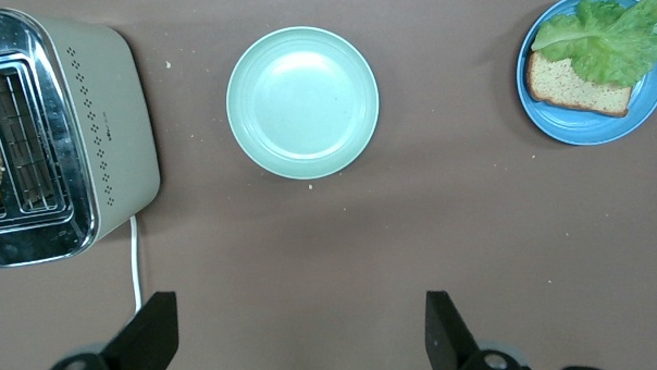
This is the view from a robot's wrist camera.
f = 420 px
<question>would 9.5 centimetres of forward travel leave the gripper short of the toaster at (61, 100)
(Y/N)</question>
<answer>Y</answer>
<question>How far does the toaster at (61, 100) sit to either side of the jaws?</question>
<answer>left: 24.2 centimetres</answer>
